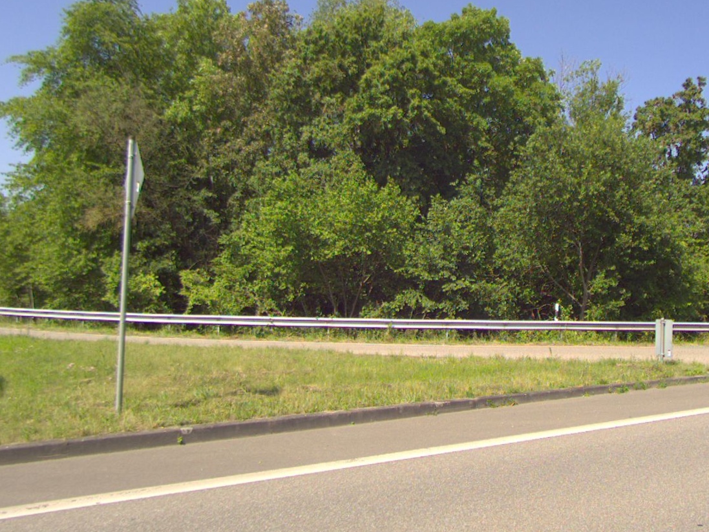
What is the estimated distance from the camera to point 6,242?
41541 mm

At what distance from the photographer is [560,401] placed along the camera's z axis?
8543mm

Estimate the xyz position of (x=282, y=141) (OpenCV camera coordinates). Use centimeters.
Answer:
(-371, -634, 3439)

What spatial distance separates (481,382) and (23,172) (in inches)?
1178

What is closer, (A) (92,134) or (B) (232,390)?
(B) (232,390)

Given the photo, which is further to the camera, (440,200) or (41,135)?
(41,135)

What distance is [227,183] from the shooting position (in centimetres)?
3835

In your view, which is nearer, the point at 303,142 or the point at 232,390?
the point at 232,390

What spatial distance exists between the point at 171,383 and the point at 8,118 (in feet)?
100

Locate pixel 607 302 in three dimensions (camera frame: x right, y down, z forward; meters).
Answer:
(10.36, 1.40, 25.10)

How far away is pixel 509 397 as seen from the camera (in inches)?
345

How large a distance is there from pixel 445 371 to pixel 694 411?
3.67m

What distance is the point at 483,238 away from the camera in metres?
31.9

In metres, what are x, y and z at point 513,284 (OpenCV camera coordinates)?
(7.44, 0.81, 29.09)

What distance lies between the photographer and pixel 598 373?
10331 mm

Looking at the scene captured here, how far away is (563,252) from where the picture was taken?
29183 millimetres

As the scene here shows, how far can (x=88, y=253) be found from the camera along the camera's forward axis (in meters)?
32.9

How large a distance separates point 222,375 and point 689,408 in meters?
6.46

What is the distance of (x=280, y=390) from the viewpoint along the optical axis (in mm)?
8102

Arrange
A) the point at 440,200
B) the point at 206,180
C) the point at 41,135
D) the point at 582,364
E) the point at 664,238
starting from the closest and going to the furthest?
the point at 582,364
the point at 664,238
the point at 440,200
the point at 41,135
the point at 206,180

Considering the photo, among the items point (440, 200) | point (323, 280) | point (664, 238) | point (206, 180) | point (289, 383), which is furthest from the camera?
point (206, 180)

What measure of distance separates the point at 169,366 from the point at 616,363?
26.2 feet

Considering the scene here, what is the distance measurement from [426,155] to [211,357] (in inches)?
911
